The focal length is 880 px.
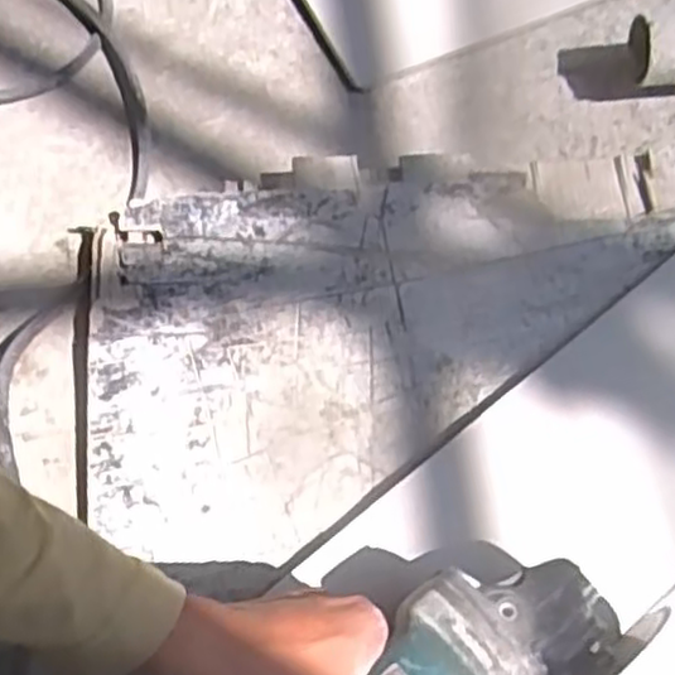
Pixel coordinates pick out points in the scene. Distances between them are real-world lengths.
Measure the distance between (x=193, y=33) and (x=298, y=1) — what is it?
0.10 m

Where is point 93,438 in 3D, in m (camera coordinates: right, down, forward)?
(-0.144, 0.060, 0.517)

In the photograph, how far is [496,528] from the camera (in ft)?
1.65

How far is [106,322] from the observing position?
21.23 inches

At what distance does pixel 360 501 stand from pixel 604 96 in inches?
14.56

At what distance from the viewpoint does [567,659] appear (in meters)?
0.42

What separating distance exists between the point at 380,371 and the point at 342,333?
0.111 ft

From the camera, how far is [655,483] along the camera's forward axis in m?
0.52

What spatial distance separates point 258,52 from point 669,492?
1.423 ft

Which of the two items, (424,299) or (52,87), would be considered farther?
(52,87)

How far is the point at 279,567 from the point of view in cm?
49.8

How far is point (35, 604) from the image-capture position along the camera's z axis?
33.5 centimetres

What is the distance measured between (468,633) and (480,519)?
0.11 meters

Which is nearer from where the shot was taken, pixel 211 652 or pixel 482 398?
pixel 211 652

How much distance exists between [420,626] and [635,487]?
0.600ft

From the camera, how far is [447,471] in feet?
1.69

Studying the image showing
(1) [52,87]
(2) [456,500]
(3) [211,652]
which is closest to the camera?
(3) [211,652]

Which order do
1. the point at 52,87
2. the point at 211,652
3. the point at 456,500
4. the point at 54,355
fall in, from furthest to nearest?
the point at 52,87
the point at 54,355
the point at 456,500
the point at 211,652

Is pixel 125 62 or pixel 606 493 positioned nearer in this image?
pixel 606 493

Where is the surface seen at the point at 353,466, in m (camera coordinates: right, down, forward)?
(0.010, 0.077, 0.525)

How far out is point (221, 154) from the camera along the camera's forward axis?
634 mm

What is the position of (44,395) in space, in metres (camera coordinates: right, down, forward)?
(-0.183, 0.036, 0.549)

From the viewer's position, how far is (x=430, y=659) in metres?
0.40
